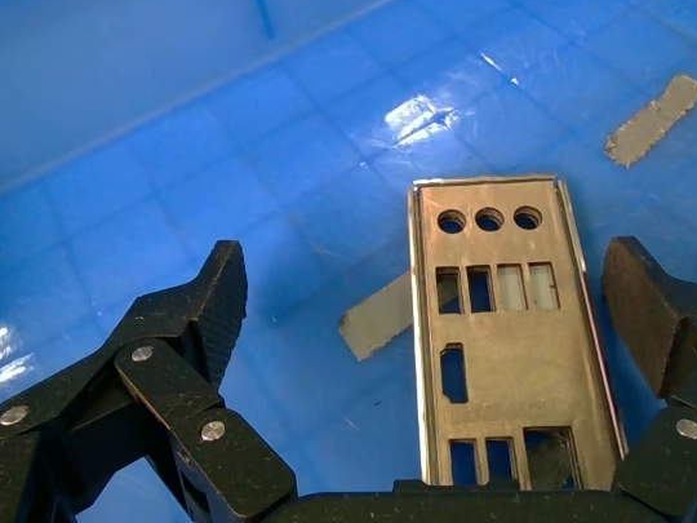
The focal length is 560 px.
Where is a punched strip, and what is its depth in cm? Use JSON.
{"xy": [506, 342], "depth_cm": 15.5}
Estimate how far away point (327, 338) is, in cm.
16.4
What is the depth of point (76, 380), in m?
0.10
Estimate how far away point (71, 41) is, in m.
0.18
